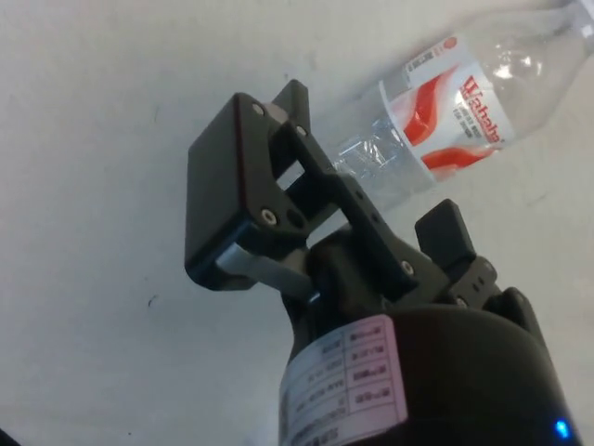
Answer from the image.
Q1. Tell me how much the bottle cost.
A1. The photo can't show what the bottle cost.

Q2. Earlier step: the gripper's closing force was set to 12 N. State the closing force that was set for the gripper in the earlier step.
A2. The gripper's closing force was set to 12 N.

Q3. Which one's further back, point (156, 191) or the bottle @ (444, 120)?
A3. point (156, 191)

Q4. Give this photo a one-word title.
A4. Gripper

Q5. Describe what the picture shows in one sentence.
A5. A black robotic gripper is positioned over a pale surface beside a clear plastic bottle with a red and white label.

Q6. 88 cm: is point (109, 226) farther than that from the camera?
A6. no

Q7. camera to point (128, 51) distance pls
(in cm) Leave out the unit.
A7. 32

